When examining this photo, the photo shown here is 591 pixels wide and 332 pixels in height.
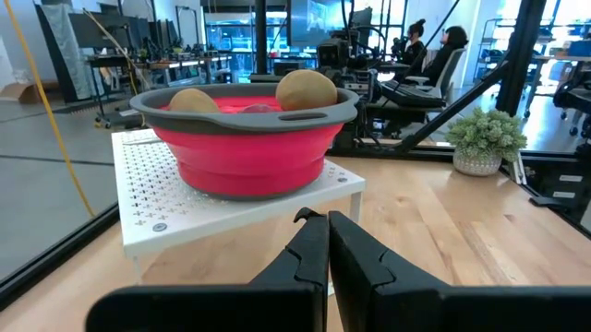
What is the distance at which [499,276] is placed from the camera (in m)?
0.364

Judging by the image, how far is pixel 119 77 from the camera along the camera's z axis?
4416 millimetres

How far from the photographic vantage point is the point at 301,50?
1250 millimetres

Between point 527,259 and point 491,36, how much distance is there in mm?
5297

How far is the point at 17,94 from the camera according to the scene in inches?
198.21

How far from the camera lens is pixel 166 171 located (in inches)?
12.19

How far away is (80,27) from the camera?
3.613 metres

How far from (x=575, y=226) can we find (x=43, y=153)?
4249mm

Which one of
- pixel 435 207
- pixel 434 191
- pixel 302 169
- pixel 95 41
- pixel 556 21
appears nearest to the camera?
pixel 302 169

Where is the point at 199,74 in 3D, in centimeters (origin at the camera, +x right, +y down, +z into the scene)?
(-168.3, -163.0, 512.1)

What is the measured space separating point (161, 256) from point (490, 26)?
5.575 m

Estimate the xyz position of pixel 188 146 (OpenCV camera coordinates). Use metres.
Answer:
(-0.077, -0.016, 0.212)

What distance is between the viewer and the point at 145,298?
3.6cm

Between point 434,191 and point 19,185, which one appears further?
point 19,185

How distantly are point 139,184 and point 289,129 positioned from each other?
0.184 metres

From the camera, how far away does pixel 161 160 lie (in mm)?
341
